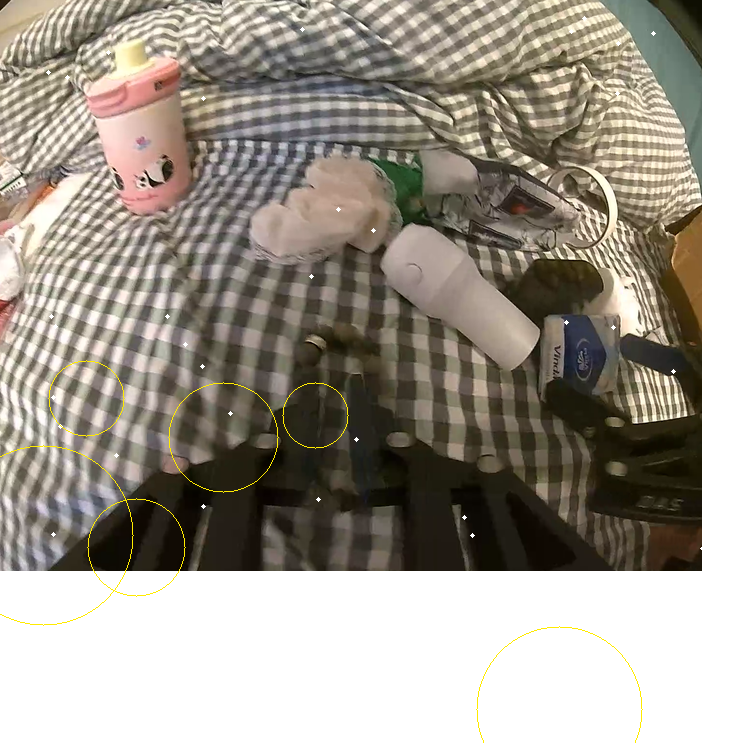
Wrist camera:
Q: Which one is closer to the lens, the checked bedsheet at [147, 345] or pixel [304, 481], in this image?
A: pixel [304, 481]
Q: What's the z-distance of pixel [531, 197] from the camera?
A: 170 mm
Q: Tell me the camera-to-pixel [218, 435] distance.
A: 115 mm
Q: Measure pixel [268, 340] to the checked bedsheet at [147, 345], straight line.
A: 72 mm
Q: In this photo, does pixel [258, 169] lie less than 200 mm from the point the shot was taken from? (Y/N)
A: N
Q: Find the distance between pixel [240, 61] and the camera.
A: 215 mm
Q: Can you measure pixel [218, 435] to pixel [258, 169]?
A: 238 mm
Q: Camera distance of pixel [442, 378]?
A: 146 mm
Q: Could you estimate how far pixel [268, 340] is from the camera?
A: 149 mm
